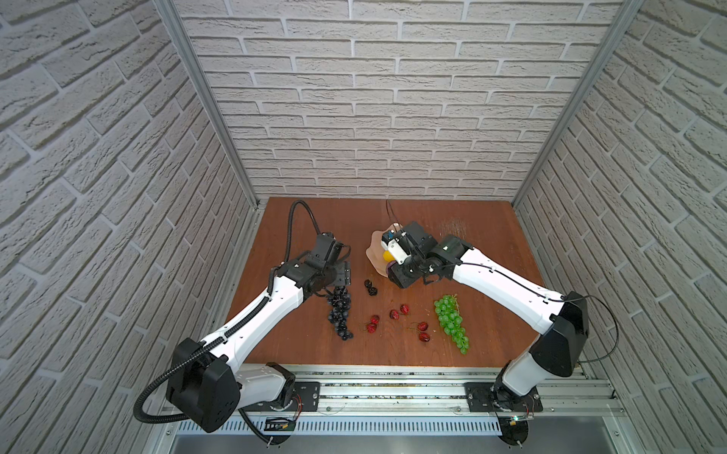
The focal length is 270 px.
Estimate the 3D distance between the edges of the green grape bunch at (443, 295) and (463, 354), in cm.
18.1
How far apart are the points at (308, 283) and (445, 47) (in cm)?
77.2
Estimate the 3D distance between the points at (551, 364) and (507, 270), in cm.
17.4
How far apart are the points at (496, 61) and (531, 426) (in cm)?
103.9
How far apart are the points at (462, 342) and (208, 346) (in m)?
0.691
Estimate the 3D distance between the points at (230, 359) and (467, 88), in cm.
97.8
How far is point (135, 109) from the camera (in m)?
0.627
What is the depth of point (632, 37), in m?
0.731
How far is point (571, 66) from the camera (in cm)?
85.1
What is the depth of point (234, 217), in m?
1.114
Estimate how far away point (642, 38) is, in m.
0.700
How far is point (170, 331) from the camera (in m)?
0.754
